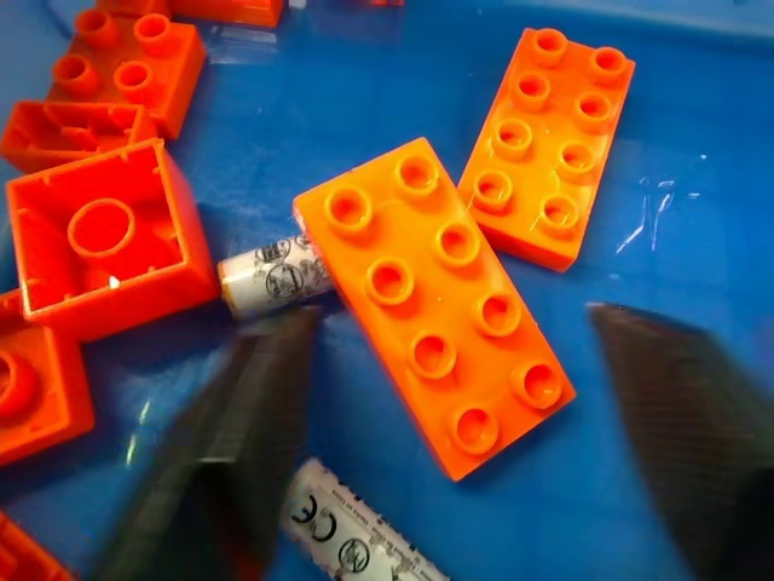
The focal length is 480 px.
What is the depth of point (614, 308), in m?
0.094
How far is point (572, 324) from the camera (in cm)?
11.3
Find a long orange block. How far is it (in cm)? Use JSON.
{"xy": [434, 303], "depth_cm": 9.6}
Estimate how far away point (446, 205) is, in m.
0.101
